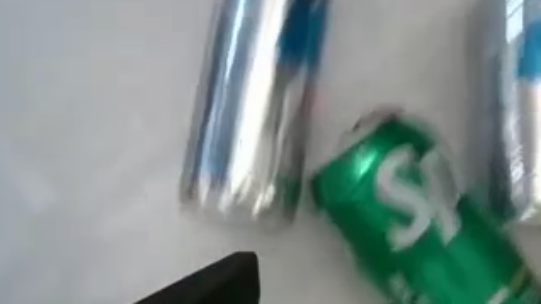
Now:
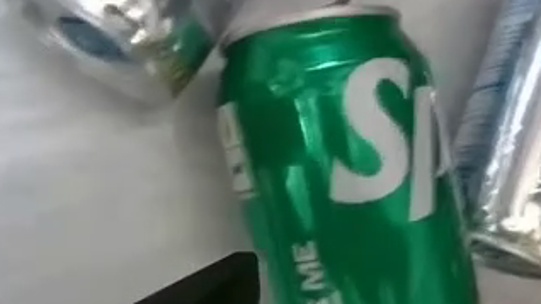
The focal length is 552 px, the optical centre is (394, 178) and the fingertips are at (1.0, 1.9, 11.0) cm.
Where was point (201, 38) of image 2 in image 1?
[293, 180]
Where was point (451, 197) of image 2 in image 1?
[474, 211]
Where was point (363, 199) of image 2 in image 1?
[412, 240]
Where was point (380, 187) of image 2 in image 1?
[418, 230]
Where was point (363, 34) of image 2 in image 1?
[379, 139]
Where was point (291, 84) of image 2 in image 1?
[347, 192]
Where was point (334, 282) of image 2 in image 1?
[418, 291]
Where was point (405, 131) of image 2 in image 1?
[421, 189]
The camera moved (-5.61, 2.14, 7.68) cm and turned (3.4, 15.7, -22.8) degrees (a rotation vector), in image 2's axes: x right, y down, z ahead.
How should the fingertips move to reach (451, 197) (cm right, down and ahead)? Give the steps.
Same point in image 1: (474, 211)
Lens distortion: small
Without the rotation = (474, 211) rotated by (-3.4, -15.7, 22.8) degrees = (300, 242)
Disparity in x = 300 - 451 = -151 px
Pixels from centre = 300 - 394 = -94 px
Depth = (focal length * move right - pixels from centre * move ahead) / disparity = (552 * (-5.61) - (-94) * 7.68) / (-151) = (-3096.72 - (-721.92)) / (-151) = -2374.8 / (-151) = 15.7 cm
Right of the camera = (x - centre x) * depth / focal length = (451 - 394) * 15.7 / 552 = 1.6 cm
Down from the camera = (y - centre y) * depth / focal length = (197 - 178) * 15.7 / 552 = 0.5 cm
Offset = (right, down, depth) - fingertips = (1.6, 0.5, 15.7) - (1.0, 1.9, 11.0) = (0.6, -1.4, 4.7) cm
If I closed now, would that point be between the fingertips? no
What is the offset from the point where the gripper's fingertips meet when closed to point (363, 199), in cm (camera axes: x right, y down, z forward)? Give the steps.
Same point in image 1: (412, 240)
Lens distortion: small
Without the rotation = (412, 240) rotated by (-3.4, -15.7, 22.8) degrees = (228, 247)
Disparity in x = 228 - 363 = -135 px
Pixels from centre = 228 - 394 = -166 px
Depth = (focal length * move right - pixels from centre * move ahead) / disparity = (552 * (-5.61) - (-166) * 7.68) / (-135) = (-3096.72 - (-1274.88)) / (-135) = -1821.84 / (-135) = 13.5 cm
Right of the camera = (x - centre x) * depth / focal length = (363 - 394) * 13.5 / 552 = -0.8 cm
Down from the camera = (y - centre y) * depth / focal length = (199 - 178) * 13.5 / 552 = 0.5 cm
Offset = (right, down, depth) - fingertips = (-0.8, 0.5, 13.5) - (1.0, 1.9, 11.0) = (-1.8, -1.4, 2.5) cm
If I closed now, would that point be between the fingertips? no
